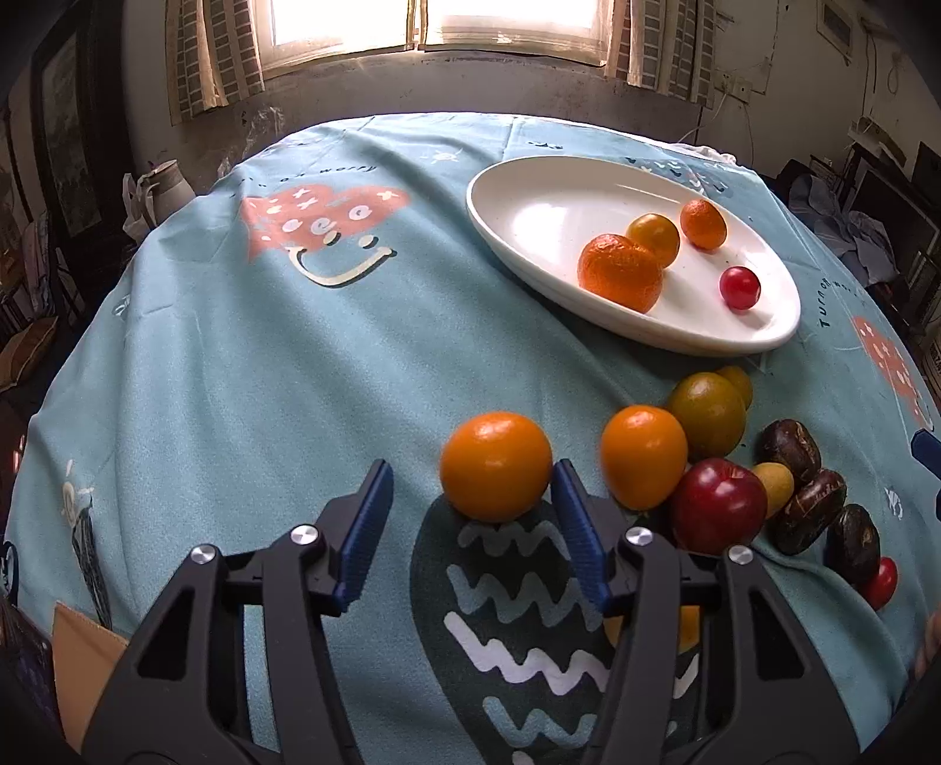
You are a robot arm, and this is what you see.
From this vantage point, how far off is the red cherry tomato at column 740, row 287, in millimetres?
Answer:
Looks like 183 millimetres.
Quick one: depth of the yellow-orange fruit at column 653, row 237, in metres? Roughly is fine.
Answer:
About 0.19 metres from the camera.
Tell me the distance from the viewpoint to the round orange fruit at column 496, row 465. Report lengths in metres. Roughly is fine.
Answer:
0.11 metres.
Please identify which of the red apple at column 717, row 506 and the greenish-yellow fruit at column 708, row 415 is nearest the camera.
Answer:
The red apple, by the look of it.
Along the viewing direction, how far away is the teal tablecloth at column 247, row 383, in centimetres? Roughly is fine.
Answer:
Close to 15 centimetres.
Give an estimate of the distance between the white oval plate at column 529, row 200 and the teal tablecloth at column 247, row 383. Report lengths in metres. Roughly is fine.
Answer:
Estimated: 0.24 metres.
